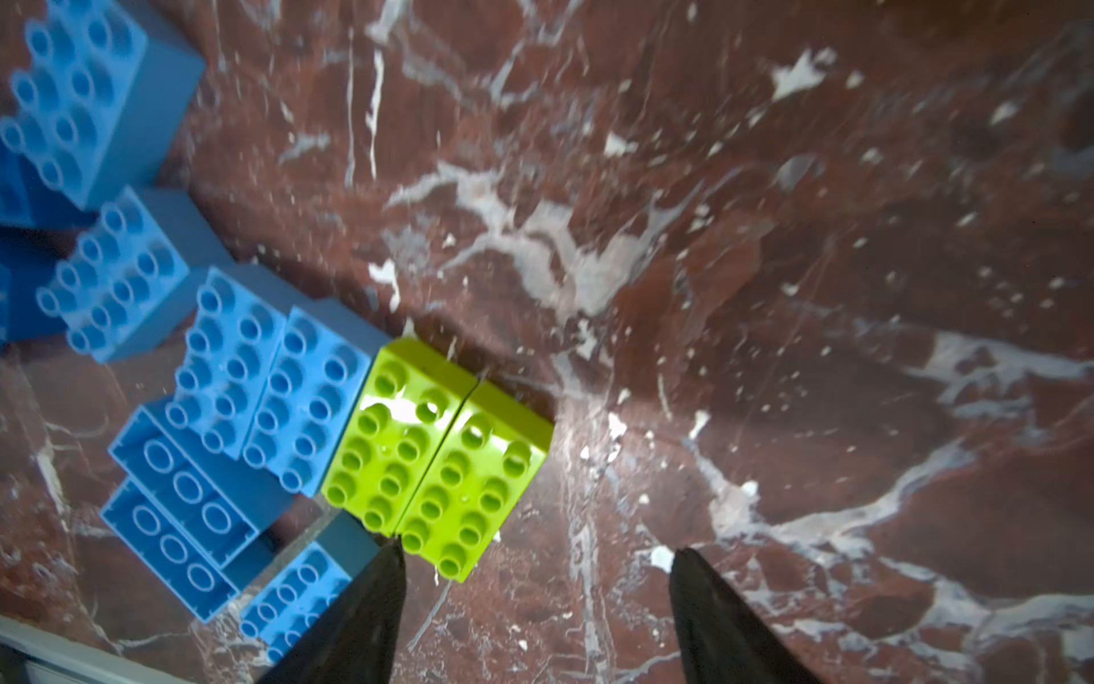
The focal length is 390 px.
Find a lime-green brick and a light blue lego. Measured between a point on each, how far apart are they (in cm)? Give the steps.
Lime-green brick: at (416, 390), depth ≈ 13.1 cm
Light blue lego: at (123, 288), depth ≈ 13.8 cm
Gap in the image plane ≈ 11.2 cm
Depth gap = 13.8 − 13.1 = 0.7 cm
Distance = √(gap in the image plane² + depth gap²) = √(11.2² + 0.7²) = 11.2 cm
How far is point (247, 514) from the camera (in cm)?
15.4
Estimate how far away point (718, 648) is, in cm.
7.1
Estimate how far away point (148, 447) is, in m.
0.153
